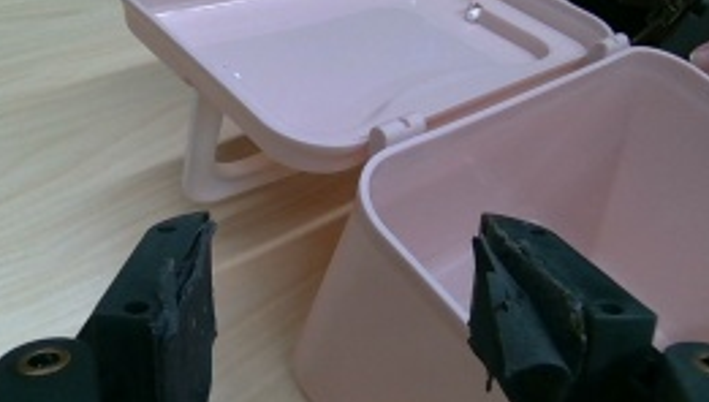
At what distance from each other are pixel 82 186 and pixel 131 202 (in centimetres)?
2.8

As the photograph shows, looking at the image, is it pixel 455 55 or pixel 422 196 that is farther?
pixel 455 55

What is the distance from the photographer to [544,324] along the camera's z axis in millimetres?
87

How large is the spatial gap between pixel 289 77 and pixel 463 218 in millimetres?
113

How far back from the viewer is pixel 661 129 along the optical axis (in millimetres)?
318

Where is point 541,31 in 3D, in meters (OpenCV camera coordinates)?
(0.101, -0.092, 0.339)

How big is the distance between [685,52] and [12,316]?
0.427 metres

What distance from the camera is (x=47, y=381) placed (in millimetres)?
62

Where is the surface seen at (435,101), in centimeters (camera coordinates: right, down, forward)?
(3.3, -4.1, 25.1)

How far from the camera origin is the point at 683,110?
0.309 metres

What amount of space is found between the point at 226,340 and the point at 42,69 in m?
0.217

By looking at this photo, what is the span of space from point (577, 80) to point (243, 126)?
0.496 feet

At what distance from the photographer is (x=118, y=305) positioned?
0.072 metres

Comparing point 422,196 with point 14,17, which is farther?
point 14,17

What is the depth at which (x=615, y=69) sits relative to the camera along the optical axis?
0.299 meters

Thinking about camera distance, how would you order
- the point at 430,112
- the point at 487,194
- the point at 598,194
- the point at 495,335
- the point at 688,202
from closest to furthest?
the point at 495,335
the point at 430,112
the point at 487,194
the point at 688,202
the point at 598,194

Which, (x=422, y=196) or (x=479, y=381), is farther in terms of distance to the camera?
(x=422, y=196)

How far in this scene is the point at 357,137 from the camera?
212 millimetres

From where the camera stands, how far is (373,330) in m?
0.201

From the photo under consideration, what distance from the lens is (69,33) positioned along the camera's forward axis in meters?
0.384

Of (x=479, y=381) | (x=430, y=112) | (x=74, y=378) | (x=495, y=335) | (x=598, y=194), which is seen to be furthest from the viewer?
(x=598, y=194)

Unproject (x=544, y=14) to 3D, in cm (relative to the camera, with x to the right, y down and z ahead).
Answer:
(10.4, -10.3, 34.5)

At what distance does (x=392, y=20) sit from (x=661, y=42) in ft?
0.641
